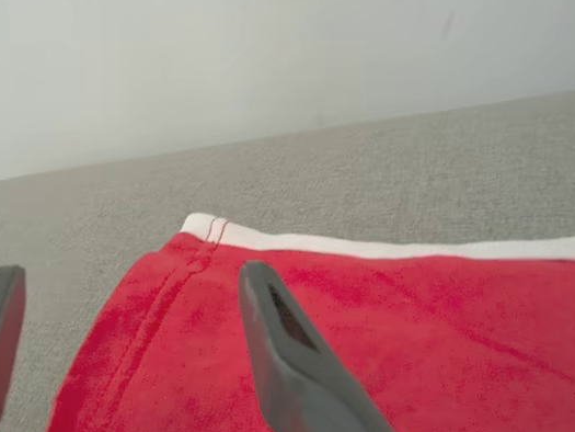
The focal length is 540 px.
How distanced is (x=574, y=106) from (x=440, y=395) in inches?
8.88

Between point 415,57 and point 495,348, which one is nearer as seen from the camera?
point 495,348

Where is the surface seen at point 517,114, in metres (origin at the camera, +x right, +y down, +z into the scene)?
(0.117, -0.052, 0.323)

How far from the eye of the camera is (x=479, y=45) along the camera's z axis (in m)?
0.495

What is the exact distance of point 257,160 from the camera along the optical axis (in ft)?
1.214

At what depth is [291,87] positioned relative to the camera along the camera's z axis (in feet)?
1.820

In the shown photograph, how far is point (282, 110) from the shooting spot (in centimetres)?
57.1

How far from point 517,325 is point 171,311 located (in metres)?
0.092

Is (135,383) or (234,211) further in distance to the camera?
(234,211)

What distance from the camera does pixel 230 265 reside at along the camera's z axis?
0.594 ft

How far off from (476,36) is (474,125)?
0.647ft

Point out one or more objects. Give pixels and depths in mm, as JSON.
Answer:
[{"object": "red cloth", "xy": [490, 378], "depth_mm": 140}]

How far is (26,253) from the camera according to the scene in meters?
0.356

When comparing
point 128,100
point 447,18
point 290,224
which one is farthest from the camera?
point 128,100

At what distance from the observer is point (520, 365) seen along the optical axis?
0.463 ft

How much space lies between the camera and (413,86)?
1.729 ft

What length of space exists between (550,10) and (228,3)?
0.256m

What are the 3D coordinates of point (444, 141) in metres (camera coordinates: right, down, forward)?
(0.081, -0.039, 0.321)
